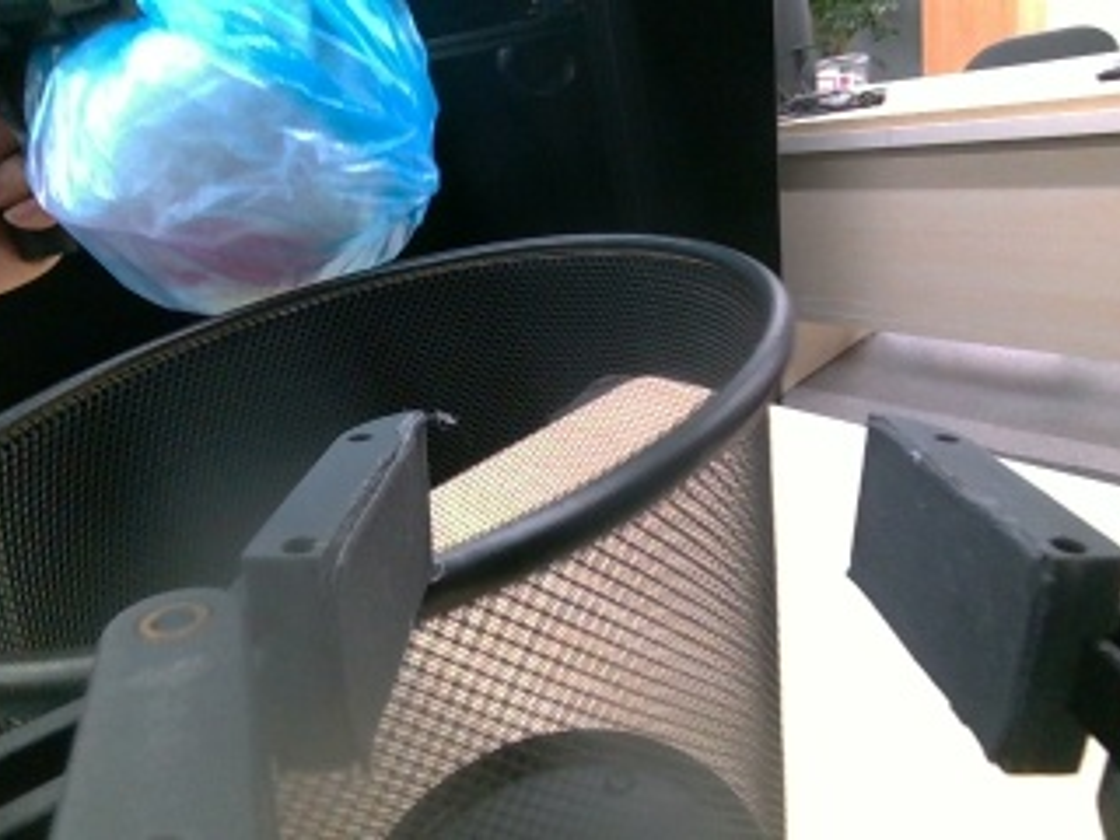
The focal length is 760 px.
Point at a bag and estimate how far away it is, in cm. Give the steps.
Pixel: (236, 169)
Edge pixels: (29, 157), (432, 157)
Size in pixels = 432 - 29 = 403 px
Physical size ≈ 14.4 cm
Depth = focal length * physical size / size in pixels = 760 * 14.4 / 403 = 27.2 cm
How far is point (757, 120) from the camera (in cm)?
149.2
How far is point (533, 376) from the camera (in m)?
0.281
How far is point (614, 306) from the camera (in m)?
0.266
